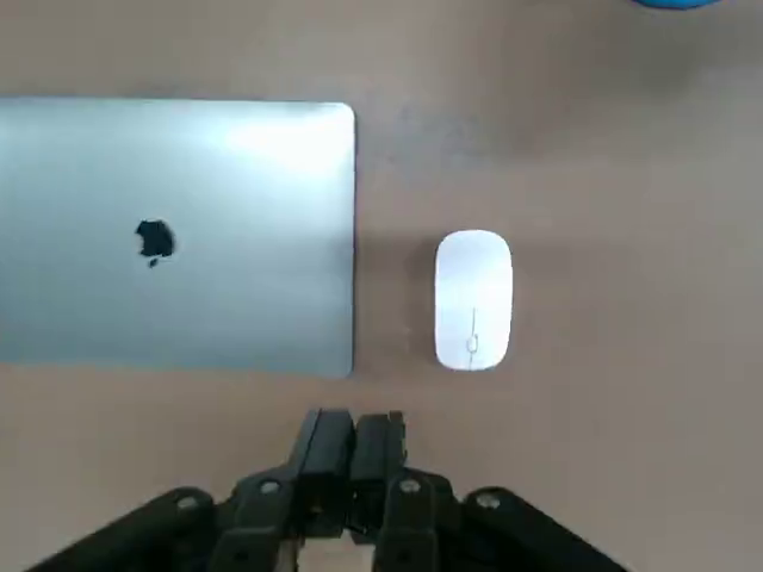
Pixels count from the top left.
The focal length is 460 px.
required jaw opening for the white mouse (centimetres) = 6.0
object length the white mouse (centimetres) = 11.2
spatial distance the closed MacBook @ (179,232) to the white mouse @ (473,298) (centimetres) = 23.3
